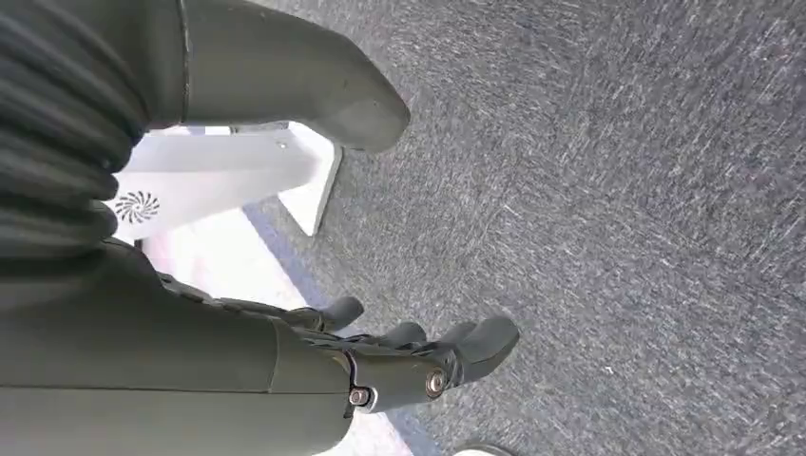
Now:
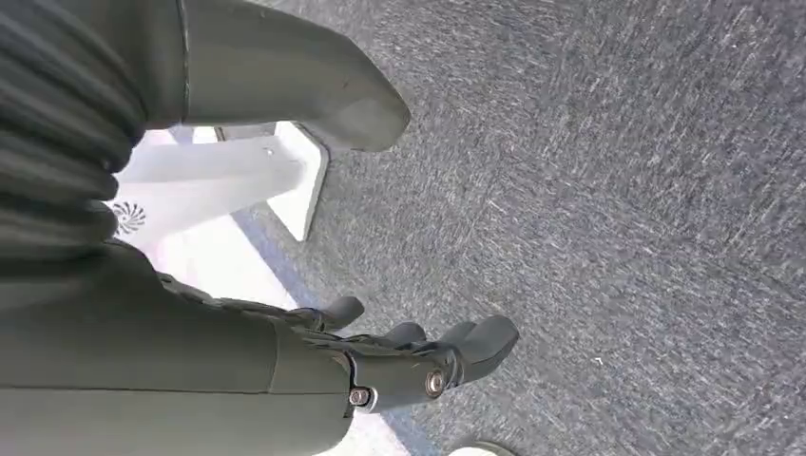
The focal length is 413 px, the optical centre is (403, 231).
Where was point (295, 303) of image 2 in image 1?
[302, 298]
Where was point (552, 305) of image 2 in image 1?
[564, 312]
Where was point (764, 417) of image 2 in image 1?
[777, 435]
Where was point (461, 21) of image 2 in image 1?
[483, 22]
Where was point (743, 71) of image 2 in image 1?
[773, 85]
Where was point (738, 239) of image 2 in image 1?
[759, 255]
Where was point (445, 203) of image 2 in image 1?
[458, 205]
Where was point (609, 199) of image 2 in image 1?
[627, 209]
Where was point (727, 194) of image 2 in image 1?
[750, 208]
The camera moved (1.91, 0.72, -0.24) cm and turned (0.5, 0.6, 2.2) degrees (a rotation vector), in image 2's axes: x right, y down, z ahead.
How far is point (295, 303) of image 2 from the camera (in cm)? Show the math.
Match in image 1: (302, 298)
Lens distortion: small
With the camera's turn undone = (302, 298) rotated by (-0.5, -0.6, -2.2) degrees = (300, 306)
Disparity in x = 300 - 295 = 5 px, too small to triangulate
Depth by eye ≈ 150.9 cm
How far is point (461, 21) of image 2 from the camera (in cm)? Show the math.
Match in image 1: (483, 22)
Lens distortion: small
With the camera's turn undone = (483, 22) rotated by (-0.5, -0.6, -2.2) degrees = (470, 24)
Disparity in x = 470 - 461 = 9 px, too small to triangulate
Depth by eye ≈ 86.0 cm
